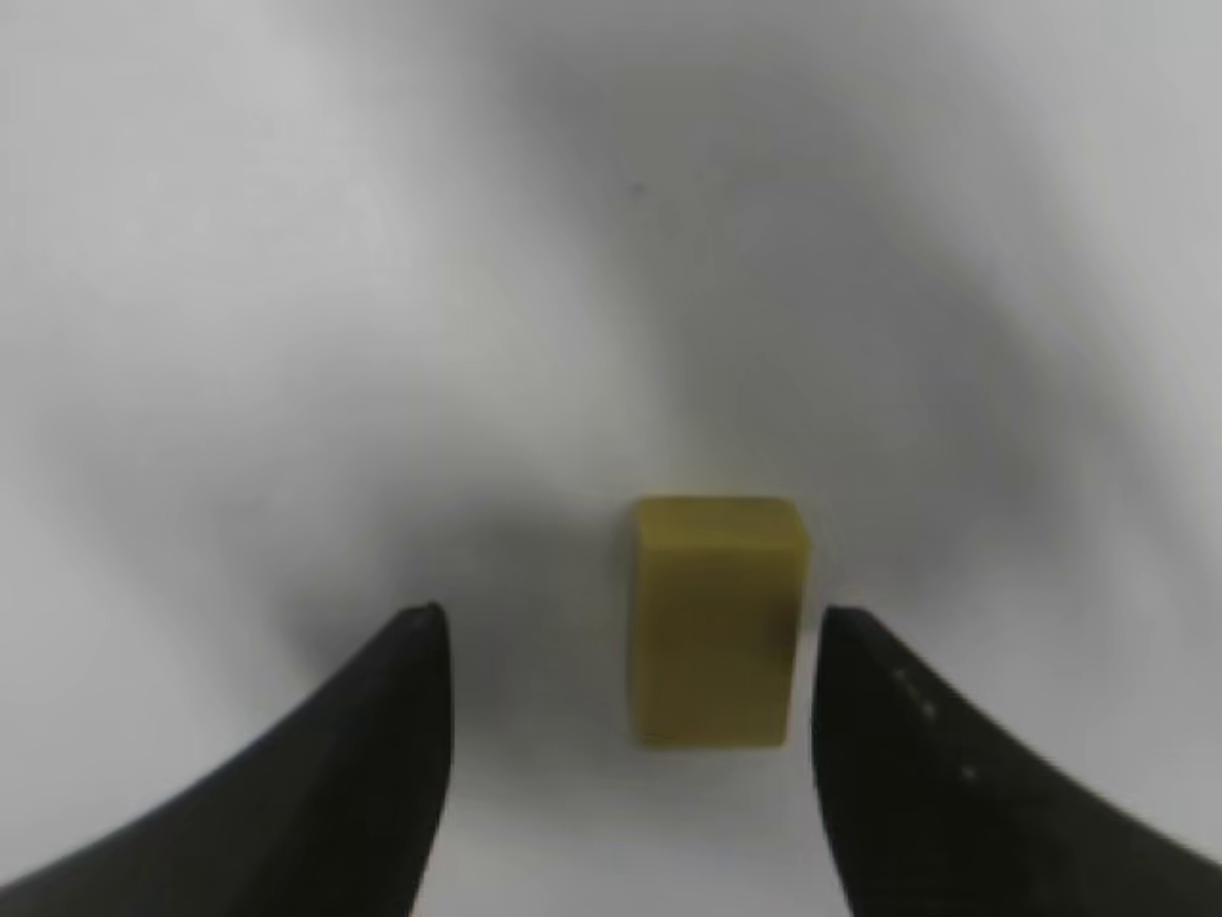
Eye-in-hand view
- Please check if the yellow eraser's width goes beyond 0.94 centimetres.
- yes
- How long is the yellow eraser at its longest point (cm)?
- 3.3 centimetres
- Camera distance of the yellow eraser (cm)?
- 11.8 centimetres
